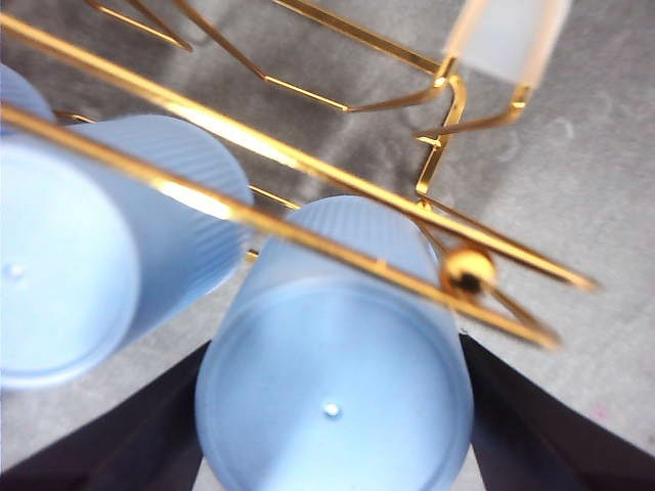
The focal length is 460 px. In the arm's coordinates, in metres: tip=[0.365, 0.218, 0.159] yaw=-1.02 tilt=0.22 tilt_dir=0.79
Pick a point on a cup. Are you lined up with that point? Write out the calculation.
Cup: at (332, 400)
Going straight down, the gripper lands at: (339, 354)
Gap right in the image ≈ 0.000 m
Gap up in the image ≈ 0.005 m (measured in the arm's xy plane; from this camera angle, the point appears below the landing spot)
Image right, in the arm's axes = (cos(yaw), sin(yaw)) = (cos(-1.02), sin(-1.02)) = (0.523, -0.852)
Image up, in the arm's axes = (-sin(yaw), cos(yaw)) = (0.852, 0.523)
Move = gap right · image right + gap up · image up = 0.000 · (0.523, -0.852) + 0.005 · (0.852, 0.523) = (0.004, 0.003) m
New position = tip + move = (0.365, 0.218) + (0.004, 0.003) = (0.369, 0.221) m
Length of the move = √(0.004² + 0.003²) = 0.005 m
Lined up (within 0.02 m)? 0.005 < 0.02, so yes
